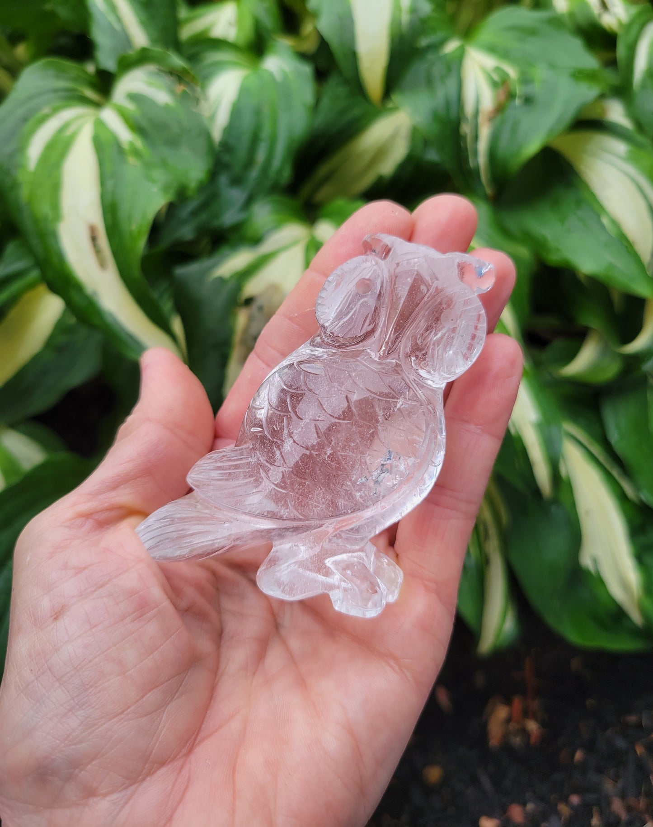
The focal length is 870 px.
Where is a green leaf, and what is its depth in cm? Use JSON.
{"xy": [499, 92], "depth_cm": 38.2}
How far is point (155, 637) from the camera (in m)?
0.299
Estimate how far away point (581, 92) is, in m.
0.372
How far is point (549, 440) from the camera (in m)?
0.369
